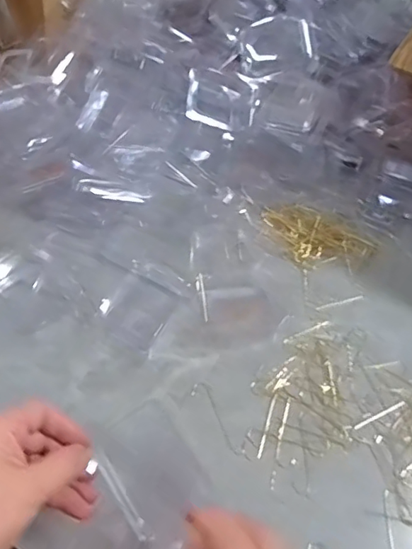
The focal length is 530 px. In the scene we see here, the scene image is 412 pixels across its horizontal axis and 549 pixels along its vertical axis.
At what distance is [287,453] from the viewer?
45.3 centimetres

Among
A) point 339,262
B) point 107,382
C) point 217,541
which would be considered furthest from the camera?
point 339,262

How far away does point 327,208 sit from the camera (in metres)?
0.61

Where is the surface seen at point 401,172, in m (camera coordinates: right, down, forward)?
(0.235, -0.128, 0.662)

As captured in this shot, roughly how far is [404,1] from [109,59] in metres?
0.42

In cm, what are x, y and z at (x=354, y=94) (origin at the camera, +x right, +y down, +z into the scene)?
(18.7, -23.2, 66.9)

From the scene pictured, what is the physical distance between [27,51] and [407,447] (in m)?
0.55

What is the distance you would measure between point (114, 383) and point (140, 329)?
5.6 cm

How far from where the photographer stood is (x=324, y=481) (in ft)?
1.46

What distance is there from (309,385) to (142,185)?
0.25 meters

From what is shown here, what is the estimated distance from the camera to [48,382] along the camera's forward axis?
44.8 cm

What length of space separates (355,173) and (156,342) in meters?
0.33

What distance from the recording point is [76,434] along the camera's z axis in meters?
0.37

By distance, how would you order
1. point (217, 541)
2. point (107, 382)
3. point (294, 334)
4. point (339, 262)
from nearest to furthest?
point (217, 541) < point (107, 382) < point (294, 334) < point (339, 262)

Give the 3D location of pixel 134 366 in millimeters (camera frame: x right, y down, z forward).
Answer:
(-64, 77, 474)

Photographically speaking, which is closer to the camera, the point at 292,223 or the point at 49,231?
the point at 49,231

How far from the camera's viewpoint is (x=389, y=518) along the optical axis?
0.44 m

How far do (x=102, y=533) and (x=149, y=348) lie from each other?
14.9cm

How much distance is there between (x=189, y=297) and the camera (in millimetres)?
517

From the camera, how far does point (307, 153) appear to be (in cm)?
66.0

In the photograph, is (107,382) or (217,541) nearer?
(217,541)

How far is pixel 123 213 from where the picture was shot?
0.55 meters

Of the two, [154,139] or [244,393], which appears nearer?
[244,393]
